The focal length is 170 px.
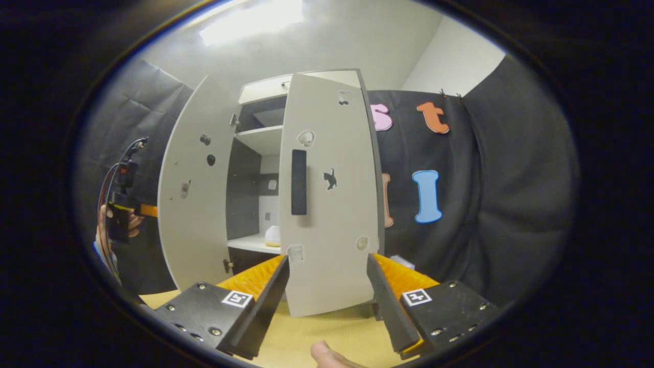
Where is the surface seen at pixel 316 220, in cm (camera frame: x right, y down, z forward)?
(-2.5, 8.1, 34.9)

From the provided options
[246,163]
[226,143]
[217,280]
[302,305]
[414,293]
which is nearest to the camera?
[414,293]

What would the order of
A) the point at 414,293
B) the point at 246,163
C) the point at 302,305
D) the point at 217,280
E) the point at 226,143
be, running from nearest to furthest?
the point at 414,293, the point at 302,305, the point at 217,280, the point at 226,143, the point at 246,163

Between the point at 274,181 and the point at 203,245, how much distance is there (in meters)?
0.484

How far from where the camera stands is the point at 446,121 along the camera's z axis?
761 millimetres

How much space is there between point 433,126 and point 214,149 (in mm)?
1106

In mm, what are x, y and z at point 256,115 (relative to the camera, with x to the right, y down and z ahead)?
(-332, -383, 647)

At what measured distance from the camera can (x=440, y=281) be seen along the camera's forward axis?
2.230ft

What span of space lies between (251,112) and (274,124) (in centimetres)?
16.8

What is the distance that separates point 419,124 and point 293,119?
2.674ft

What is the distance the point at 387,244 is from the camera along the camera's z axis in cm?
77.8

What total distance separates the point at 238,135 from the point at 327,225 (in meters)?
0.508

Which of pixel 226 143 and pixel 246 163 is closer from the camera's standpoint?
pixel 226 143

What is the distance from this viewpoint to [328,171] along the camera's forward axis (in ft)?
1.245

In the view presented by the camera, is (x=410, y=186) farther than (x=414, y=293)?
Yes

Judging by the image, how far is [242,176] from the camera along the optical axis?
0.614 m

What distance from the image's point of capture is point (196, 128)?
32.3 centimetres

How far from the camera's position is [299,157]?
34.9 cm

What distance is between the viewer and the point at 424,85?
1186 millimetres

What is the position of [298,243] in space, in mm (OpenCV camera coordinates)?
(-62, 132, 325)

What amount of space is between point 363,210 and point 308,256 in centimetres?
18.3

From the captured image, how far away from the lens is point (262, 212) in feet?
2.434

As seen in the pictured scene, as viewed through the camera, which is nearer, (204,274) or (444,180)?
(204,274)
